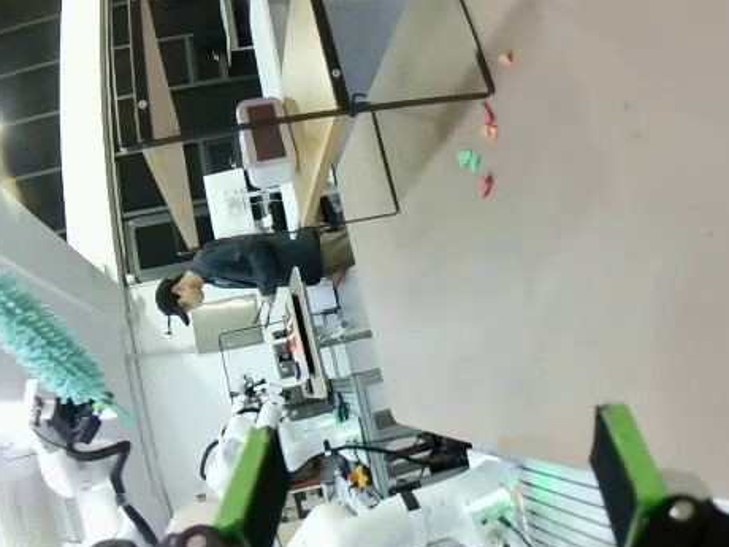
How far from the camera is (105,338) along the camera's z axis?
4.67 meters

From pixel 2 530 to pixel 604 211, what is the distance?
293.7 centimetres

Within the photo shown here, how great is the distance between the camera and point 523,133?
499 millimetres

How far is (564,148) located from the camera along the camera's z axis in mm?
441

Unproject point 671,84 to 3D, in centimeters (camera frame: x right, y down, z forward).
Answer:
(19.2, -11.8, 30.8)

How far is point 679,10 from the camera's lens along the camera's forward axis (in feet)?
0.92

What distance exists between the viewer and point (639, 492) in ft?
0.31

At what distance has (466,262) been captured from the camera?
69.3cm

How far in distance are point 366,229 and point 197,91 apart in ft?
17.72

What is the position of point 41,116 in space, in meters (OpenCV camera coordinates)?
(-3.144, -1.512, 4.784)

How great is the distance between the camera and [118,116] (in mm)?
5068

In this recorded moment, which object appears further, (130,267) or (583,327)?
(130,267)

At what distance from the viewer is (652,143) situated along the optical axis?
34.0 cm

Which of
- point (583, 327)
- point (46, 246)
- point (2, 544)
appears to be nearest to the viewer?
point (583, 327)

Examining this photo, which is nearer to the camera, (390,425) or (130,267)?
(390,425)

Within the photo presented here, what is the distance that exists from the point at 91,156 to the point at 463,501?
16.612 ft

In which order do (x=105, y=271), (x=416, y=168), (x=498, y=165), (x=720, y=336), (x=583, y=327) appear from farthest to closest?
1. (x=105, y=271)
2. (x=416, y=168)
3. (x=498, y=165)
4. (x=583, y=327)
5. (x=720, y=336)

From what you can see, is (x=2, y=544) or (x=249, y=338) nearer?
(x=2, y=544)

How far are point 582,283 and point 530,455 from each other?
10.16 inches

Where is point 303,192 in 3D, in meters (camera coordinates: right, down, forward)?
(-0.087, -0.114, 0.799)

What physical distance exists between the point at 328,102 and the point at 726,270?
1.254 ft

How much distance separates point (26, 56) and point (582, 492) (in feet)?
19.70

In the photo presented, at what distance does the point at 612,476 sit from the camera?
111mm
